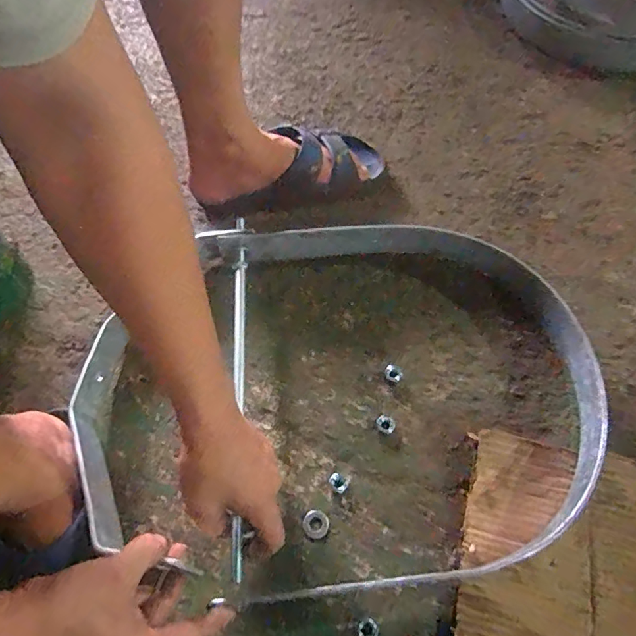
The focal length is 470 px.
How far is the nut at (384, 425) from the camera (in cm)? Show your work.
Endpoints: (376, 419), (394, 430)
Actual size ~ 2.4 cm
Apparent size = sqrt((394 - 376)**2 + (430 - 419)**2) = 21 px
Depth = focal length * actual size / apparent size = 470 * 2.4 / 21 = 53.7 cm
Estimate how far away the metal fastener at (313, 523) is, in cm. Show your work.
Endpoints: (314, 509), (314, 541)
Actual size ~ 3.2 cm
Apparent size = 541 - 509 = 32 px
Depth = focal length * actual size / apparent size = 470 * 3.2 / 32 = 47.0 cm
